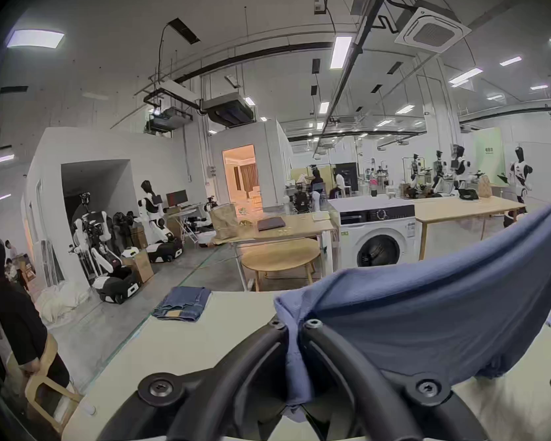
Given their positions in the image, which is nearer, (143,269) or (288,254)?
(288,254)

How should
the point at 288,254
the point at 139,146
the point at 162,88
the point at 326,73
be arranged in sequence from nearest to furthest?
1. the point at 288,254
2. the point at 162,88
3. the point at 139,146
4. the point at 326,73

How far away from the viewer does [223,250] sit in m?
3.308

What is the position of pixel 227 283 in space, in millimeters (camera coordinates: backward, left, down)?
(-2126, 576, 740)

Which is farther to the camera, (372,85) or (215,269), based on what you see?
(372,85)

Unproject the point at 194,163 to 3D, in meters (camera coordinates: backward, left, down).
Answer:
(-5.459, 2.564, -1.809)

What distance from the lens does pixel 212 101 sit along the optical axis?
4233 millimetres

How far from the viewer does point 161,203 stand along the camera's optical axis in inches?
127.27

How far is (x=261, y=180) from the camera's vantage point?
6.055 m

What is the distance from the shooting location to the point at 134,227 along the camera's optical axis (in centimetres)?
369.2

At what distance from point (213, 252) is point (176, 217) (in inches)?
62.00

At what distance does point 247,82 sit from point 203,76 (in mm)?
1774

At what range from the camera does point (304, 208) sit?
2.560 meters

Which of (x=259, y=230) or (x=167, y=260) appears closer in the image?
(x=259, y=230)

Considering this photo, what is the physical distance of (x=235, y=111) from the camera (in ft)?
15.053

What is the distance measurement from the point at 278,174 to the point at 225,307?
5.528m

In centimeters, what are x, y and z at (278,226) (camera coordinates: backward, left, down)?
(-146.5, -2.5, 5.0)

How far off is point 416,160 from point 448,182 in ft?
6.044

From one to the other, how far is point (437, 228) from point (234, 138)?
19.920 feet

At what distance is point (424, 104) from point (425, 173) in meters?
2.473

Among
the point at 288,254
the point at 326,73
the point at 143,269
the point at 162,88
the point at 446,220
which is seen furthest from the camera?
the point at 326,73

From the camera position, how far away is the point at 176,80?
9.647 feet

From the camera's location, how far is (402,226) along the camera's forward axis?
110.5 centimetres
